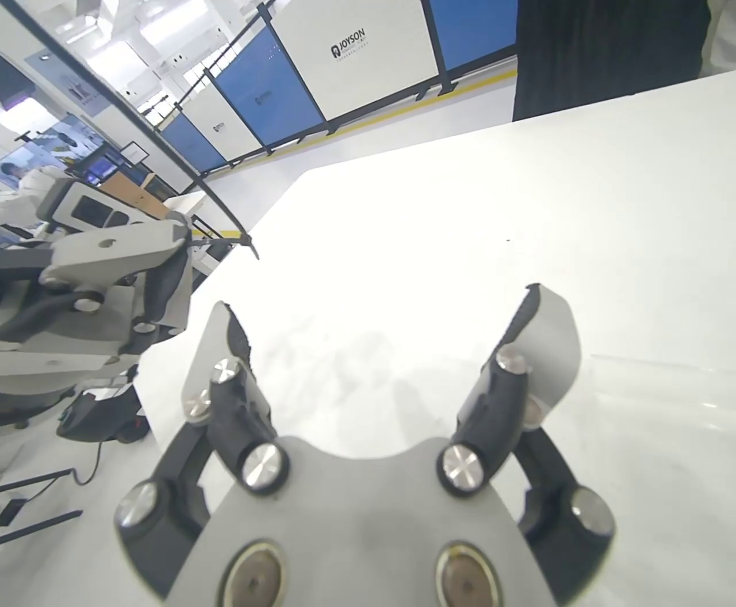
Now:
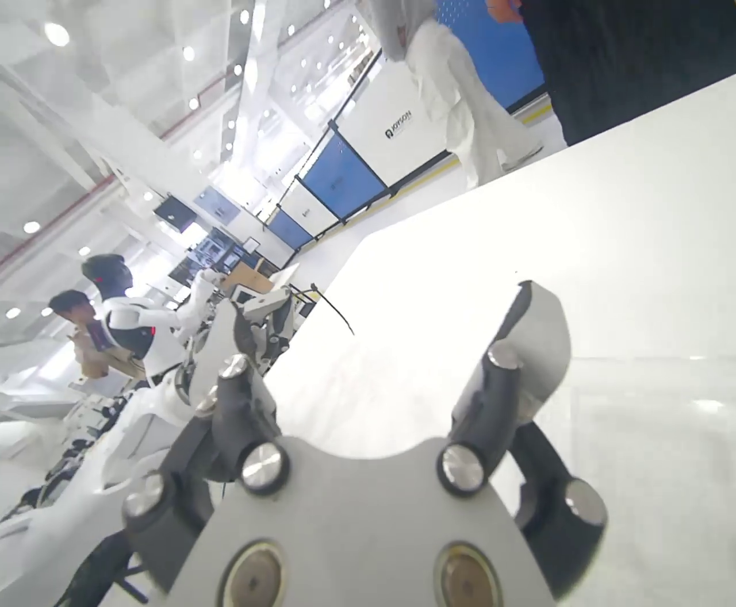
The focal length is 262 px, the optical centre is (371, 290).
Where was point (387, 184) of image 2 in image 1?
[326, 116]
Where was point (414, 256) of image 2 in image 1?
[373, 204]
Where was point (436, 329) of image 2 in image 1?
[405, 297]
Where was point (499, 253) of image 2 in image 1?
[484, 218]
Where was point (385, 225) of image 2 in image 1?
[317, 165]
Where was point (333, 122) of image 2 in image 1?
[265, 9]
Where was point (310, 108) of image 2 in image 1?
out of view
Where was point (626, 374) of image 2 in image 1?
[637, 374]
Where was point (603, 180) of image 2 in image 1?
[604, 157]
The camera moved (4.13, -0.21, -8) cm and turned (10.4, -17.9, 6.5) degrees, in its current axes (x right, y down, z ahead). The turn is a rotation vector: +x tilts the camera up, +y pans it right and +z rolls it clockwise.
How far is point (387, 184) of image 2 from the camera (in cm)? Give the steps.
Same point in image 1: (326, 116)
Lens distortion: small
With the camera's turn undone = (326, 116) rotated by (-10.4, 17.9, -6.5) degrees = (394, 181)
Parallax in x = 394 − 387 = 7 px, too small to triangulate
Estimated depth ≈ 308.7 cm
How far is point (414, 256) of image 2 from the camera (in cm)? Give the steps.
Same point in image 1: (373, 204)
Lens distortion: small
With the camera's turn undone = (373, 204) rotated by (-10.4, 17.9, -6.5) degrees = (449, 247)
Parallax in x = 449 − 414 = 35 px
Pixels from centre = 449 − 371 = 78 px
Depth = (focal length × move right − pixels from centre × move ahead) / parallax = (262 × 4.13 − 78 × (-8)) / 35 = (1082.06 − (-624)) / 35 = 1706.06 / 35 = 48.7 cm
